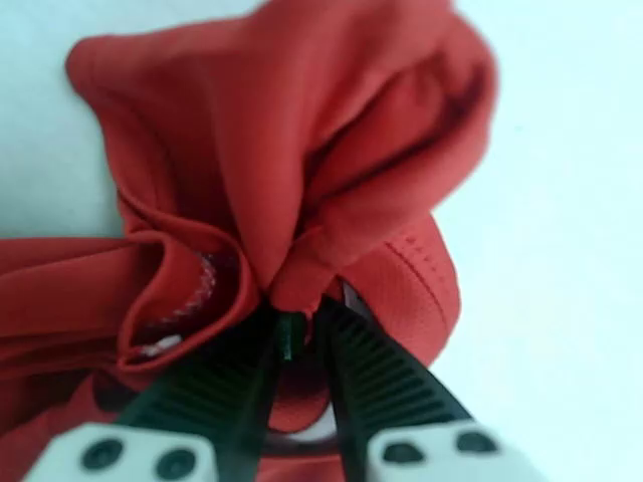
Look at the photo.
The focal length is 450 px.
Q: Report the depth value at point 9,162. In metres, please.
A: 0.128 m.
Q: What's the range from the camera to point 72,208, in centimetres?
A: 13.1 cm.
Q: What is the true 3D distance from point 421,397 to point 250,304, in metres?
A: 0.053 m.
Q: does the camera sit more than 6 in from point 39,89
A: No.
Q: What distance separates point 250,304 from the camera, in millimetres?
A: 123 mm.
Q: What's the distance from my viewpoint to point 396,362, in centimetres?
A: 10.2 cm.
